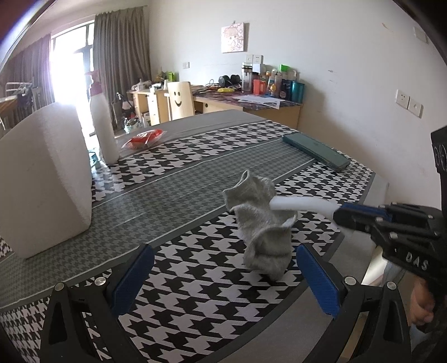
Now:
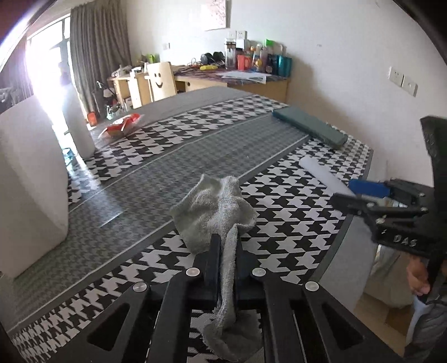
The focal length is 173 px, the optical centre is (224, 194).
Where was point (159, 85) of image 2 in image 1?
[178, 104]
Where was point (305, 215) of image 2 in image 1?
[304, 226]
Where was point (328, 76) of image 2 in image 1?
[338, 102]
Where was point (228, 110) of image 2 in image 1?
[242, 133]
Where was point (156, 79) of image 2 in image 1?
[175, 98]
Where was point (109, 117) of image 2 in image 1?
[126, 129]
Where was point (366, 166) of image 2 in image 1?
[366, 187]
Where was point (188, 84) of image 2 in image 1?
[206, 105]
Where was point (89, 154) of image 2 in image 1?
[113, 160]
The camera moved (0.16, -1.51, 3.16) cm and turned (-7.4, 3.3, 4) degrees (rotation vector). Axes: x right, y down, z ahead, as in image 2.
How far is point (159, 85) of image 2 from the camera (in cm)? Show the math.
Same point in image 1: (178, 104)
Lens distortion: too large to triangulate
Estimated depth ≈ 92.9 cm
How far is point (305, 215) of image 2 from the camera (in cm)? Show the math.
Same point in image 1: (304, 226)
Lens distortion: too large to triangulate
Estimated depth ≈ 16.6 cm
